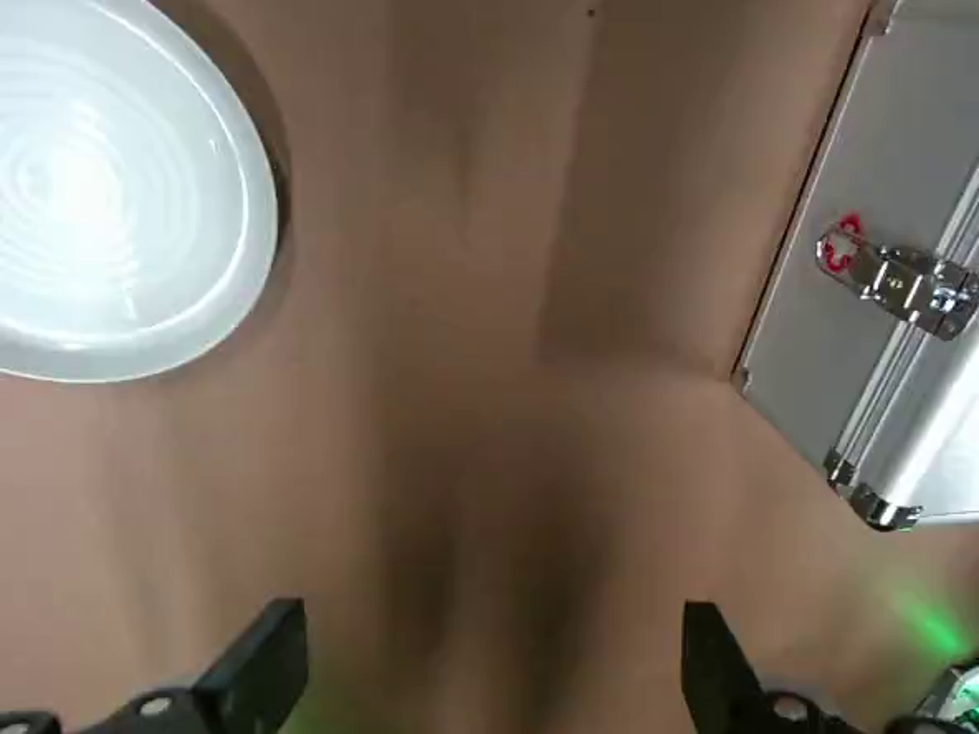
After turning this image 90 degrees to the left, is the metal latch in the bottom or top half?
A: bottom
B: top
B: top
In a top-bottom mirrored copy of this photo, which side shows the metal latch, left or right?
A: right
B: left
A: right
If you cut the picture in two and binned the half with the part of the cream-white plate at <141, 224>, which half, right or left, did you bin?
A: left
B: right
A: left
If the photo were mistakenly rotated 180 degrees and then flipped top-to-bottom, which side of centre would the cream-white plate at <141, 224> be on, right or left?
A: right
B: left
A: right
